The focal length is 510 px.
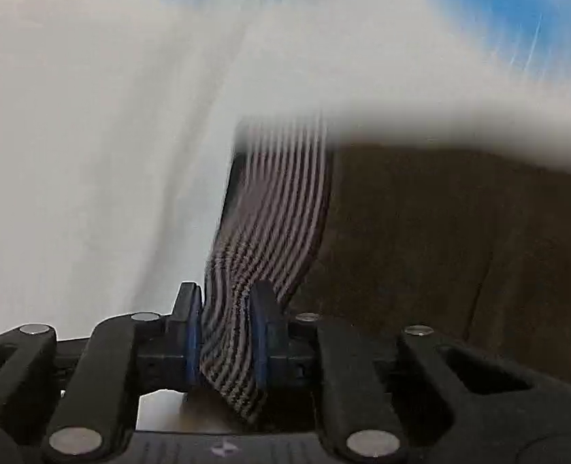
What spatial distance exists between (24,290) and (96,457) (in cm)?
22.4

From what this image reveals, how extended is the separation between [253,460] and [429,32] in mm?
346

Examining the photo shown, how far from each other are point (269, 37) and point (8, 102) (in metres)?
0.19

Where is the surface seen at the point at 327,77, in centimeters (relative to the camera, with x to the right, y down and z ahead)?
(2.8, -10.0, 31.8)

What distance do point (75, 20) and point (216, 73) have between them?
133 mm

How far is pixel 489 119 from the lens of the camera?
30.7 cm

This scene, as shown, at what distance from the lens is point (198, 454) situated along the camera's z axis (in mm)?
63

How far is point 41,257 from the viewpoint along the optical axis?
26.0 centimetres

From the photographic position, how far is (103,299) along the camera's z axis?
24.9cm

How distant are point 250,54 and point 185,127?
74 mm

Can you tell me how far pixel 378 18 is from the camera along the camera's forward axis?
1.133 ft

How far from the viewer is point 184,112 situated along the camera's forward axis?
0.988ft

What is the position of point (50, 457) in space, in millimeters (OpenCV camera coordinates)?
(-30, 31, 58)

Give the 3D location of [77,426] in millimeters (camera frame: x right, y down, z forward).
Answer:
(-29, 29, 65)

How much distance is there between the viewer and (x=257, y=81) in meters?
0.31

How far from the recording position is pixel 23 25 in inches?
13.48

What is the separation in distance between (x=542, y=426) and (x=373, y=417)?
27mm

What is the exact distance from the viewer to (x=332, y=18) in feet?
1.12
